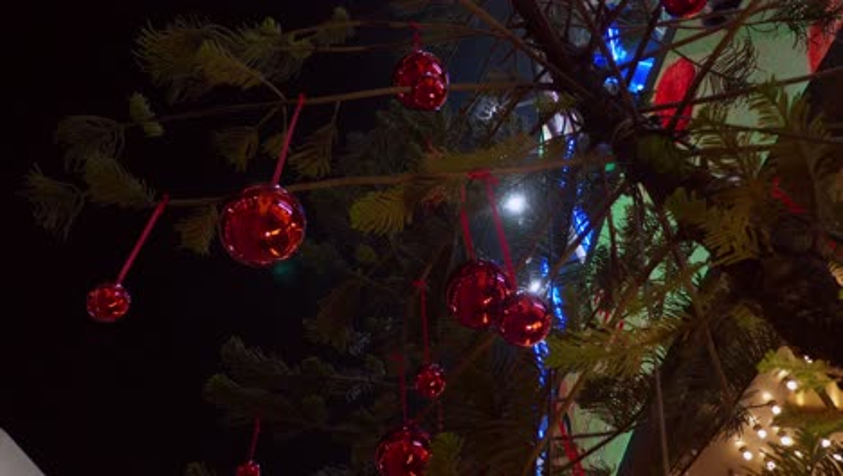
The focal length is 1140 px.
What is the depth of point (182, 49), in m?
1.183
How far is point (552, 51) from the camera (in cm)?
119.0
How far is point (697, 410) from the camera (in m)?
1.438
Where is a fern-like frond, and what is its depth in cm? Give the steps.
Location: (611, 348)
Edge pixels: (546, 357), (681, 329)
Span in pixels = sqrt((681 - 546)^2 + (357 - 329)^2) = 138 px
True span ≈ 11.7 cm
Depth = focal length * true span / span in pixels = 1140 * 11.7 / 138 = 96.7 cm
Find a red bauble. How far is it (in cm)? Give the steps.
Location: (262, 226)
Edge pixels: (224, 244), (301, 208)
Span in pixels = sqrt((301 - 224)^2 + (244 - 208)^2) = 85 px
True span ≈ 8.2 cm
Depth = focal length * true span / span in pixels = 1140 * 8.2 / 85 = 110.0 cm
